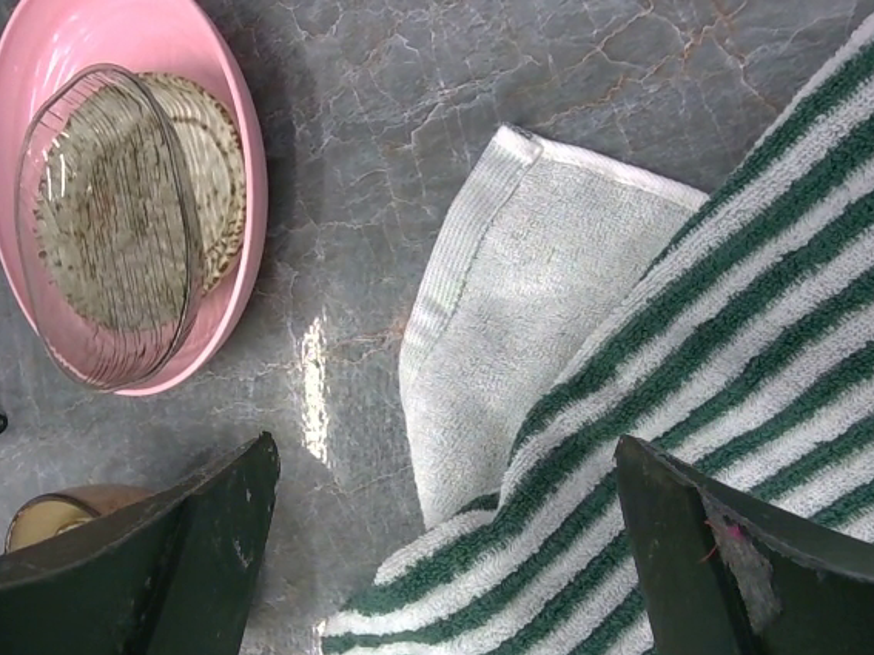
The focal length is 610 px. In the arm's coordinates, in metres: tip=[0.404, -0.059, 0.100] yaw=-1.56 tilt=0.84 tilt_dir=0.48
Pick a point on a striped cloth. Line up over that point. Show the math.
Striped cloth: pixel (776, 350)
Going straight down, the gripper lands at: (521, 414)
Error right in the image ≈ 0.073 m
Error up in the image ≈ 0.022 m
Image right, in the arm's axes = (cos(yaw), sin(yaw)) = (cos(-1.56), sin(-1.56)) = (0.011, -1.000)
Image up, in the arm's axes = (-sin(yaw), cos(yaw)) = (1.000, 0.011)
Move = error right * image right + error up * image up = 0.073 * (0.011, -1.000) + 0.022 * (1.000, 0.011) = (0.023, -0.073) m
Goal = tip + move = (0.404, -0.059) + (0.023, -0.073) = (0.427, -0.132) m
Distance to move = sqrt(0.023^2 + (-0.073)^2) = 0.077 m
Lined up before moving (within 0.02 m)? 0.077 >= 0.02, so no
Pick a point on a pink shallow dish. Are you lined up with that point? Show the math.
Pink shallow dish: pixel (53, 37)
Going straight down, the gripper lands at: (521, 414)
Error right in the image ≈ -0.251 m
Error up in the image ≈ 0.166 m
Image right, in the arm's axes = (cos(yaw), sin(yaw)) = (cos(-1.56), sin(-1.56)) = (0.011, -1.000)
Image up, in the arm's axes = (-sin(yaw), cos(yaw)) = (1.000, 0.011)
Move = error right * image right + error up * image up = -0.251 * (0.011, -1.000) + 0.166 * (1.000, 0.011) = (0.163, 0.253) m
Goal = tip + move = (0.404, -0.059) + (0.163, 0.253) = (0.567, 0.194) m
Distance to move = sqrt(0.163^2 + 0.253^2) = 0.301 m
Lined up (within 0.02 m)? 0.301 >= 0.02, so no
